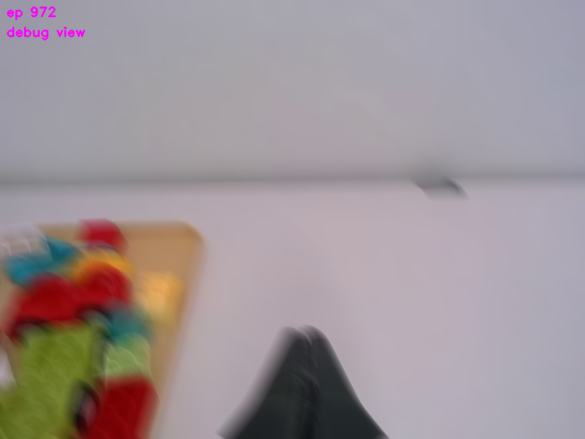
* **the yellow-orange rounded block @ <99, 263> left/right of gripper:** Left.
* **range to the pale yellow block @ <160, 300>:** 330mm.
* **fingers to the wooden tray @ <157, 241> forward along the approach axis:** 312mm.
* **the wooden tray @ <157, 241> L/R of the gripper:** Left.
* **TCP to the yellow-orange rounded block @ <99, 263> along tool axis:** 241mm.
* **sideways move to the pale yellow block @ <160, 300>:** Left: 131mm.
